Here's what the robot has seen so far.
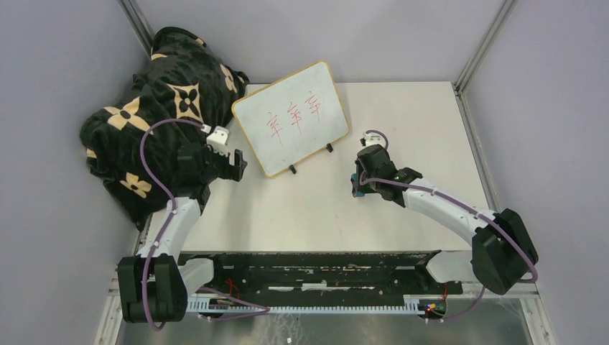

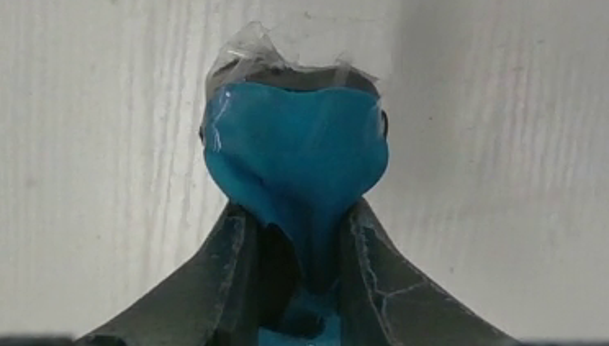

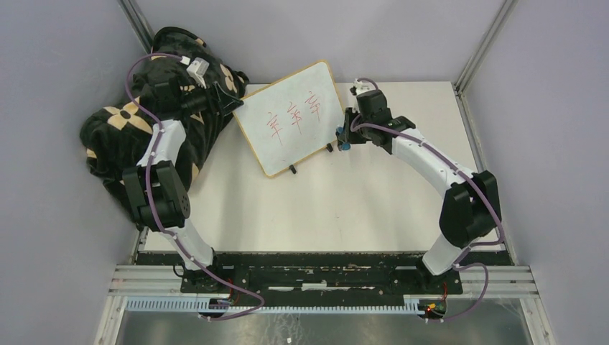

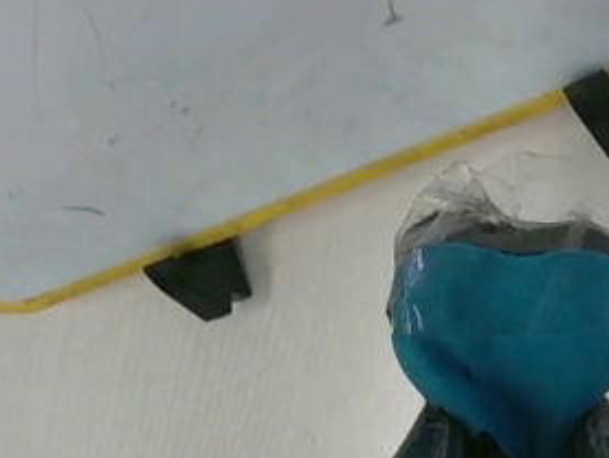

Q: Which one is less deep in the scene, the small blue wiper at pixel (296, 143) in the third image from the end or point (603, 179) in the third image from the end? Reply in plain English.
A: The small blue wiper at pixel (296, 143) in the third image from the end is in front.
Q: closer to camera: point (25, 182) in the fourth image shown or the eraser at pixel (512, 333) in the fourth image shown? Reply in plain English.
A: the eraser at pixel (512, 333) in the fourth image shown
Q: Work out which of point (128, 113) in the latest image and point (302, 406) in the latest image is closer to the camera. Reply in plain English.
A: Point (128, 113) in the latest image, by the look of it.
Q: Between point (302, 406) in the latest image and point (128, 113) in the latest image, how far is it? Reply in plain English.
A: roughly 11.8 centimeters
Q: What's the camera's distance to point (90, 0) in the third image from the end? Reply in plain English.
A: Somewhere near 23.0 centimeters.
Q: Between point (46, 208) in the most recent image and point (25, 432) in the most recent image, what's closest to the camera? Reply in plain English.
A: Pretty sure it's point (46, 208) in the most recent image.
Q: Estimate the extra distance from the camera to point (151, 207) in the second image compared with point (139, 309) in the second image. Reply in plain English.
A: I'd say 15.5 centimeters.
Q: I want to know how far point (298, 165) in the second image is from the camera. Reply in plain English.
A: Maybe 12.7 centimeters.
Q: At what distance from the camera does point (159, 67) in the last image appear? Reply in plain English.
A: 28.7 centimeters, roughly.
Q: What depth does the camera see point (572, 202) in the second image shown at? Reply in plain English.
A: Maybe 22.0 centimeters.
